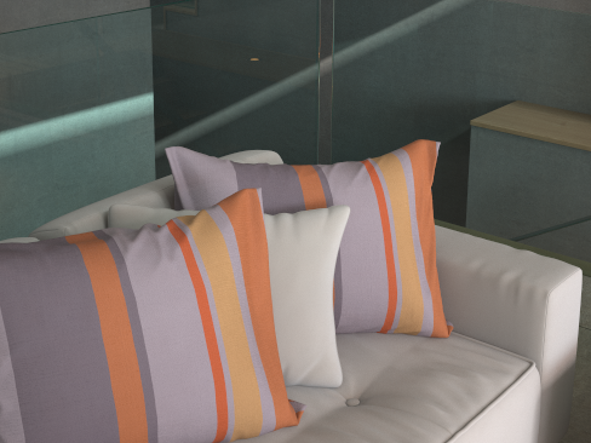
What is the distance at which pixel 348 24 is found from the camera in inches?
170

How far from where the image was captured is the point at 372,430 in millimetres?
2298

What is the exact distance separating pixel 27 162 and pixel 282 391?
1.48 metres

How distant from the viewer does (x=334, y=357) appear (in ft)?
8.14

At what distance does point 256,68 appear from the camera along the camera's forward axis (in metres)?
4.13

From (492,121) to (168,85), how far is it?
1217 mm

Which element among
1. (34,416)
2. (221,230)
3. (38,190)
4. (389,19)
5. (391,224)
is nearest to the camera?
(34,416)

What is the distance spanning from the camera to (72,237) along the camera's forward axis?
7.25ft

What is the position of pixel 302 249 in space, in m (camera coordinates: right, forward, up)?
(0.02, 2.44, -0.06)

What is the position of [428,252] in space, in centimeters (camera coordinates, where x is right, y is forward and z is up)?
(33, 266, -8)

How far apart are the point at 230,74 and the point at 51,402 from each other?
2165 millimetres

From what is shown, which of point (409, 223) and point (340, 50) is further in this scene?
point (340, 50)

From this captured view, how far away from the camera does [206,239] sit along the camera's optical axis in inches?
87.5

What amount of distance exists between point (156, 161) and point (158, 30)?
1.54 feet

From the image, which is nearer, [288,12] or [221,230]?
[221,230]

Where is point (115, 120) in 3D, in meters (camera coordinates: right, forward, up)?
(-0.60, 3.64, 0.34)

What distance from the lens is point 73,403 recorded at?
81.3 inches

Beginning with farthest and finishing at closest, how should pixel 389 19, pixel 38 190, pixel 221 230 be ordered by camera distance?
1. pixel 389 19
2. pixel 38 190
3. pixel 221 230

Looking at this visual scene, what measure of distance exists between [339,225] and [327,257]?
0.26 feet

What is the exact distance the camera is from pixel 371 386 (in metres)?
2.50

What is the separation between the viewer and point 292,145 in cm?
443

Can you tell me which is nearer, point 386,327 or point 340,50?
point 386,327

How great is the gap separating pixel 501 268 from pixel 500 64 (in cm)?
148
